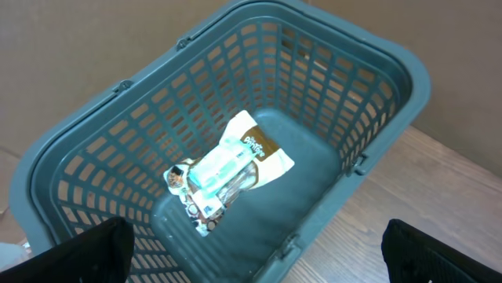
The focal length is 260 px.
Q1. Which one is less far from the gripper tips: the grey basket located at column 377, row 71 or the crumpled snack packet located at column 224, row 169?
A1. The grey basket.

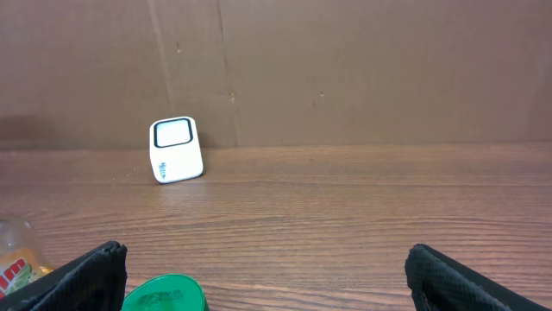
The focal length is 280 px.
Q2. Which one is less far from the gripper tips: the bottle or the green lid?
A2. The green lid.

